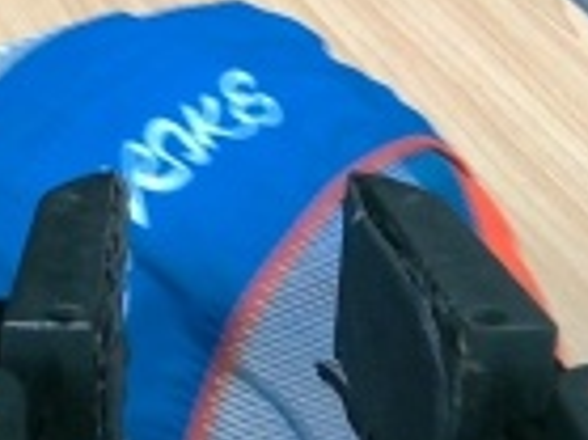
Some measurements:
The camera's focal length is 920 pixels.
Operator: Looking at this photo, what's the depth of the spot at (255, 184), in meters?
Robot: ~0.153 m
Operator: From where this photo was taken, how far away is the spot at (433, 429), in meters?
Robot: ~0.080 m
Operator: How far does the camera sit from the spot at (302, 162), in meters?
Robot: ~0.157 m
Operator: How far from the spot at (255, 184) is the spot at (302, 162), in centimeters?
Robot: ~1.0 cm
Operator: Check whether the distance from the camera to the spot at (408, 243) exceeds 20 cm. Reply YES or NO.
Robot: NO
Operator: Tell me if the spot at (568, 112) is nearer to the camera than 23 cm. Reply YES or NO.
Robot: NO
